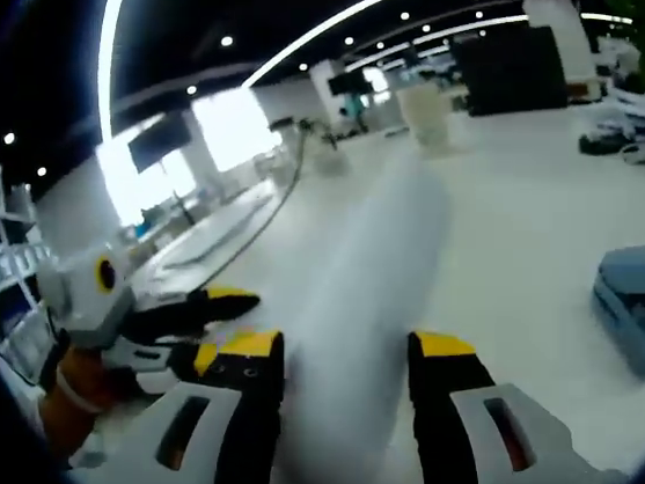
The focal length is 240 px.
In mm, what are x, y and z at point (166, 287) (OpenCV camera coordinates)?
(-285, 88, 377)

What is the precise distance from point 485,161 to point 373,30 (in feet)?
20.255

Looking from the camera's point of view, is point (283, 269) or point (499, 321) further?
point (283, 269)

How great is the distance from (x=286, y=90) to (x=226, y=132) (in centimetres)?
209.2

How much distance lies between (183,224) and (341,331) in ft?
7.358

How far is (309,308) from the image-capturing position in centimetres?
18.7

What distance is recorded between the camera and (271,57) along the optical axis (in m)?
4.110

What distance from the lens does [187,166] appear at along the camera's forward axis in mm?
4017

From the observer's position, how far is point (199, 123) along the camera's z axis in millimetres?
4099

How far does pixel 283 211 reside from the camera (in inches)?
18.10

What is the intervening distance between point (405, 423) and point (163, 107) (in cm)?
536.9

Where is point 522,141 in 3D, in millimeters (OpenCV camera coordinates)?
(323, -157, 275)

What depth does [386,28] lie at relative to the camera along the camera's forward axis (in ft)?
12.725

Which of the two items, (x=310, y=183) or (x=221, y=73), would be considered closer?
(x=310, y=183)

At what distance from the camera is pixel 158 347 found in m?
0.145

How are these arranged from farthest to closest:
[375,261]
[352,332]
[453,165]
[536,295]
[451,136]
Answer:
1. [451,136]
2. [453,165]
3. [375,261]
4. [352,332]
5. [536,295]

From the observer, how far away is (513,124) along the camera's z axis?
366 millimetres

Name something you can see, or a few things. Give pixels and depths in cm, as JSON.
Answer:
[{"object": "paper", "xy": [363, 264], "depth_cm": 20.7}]
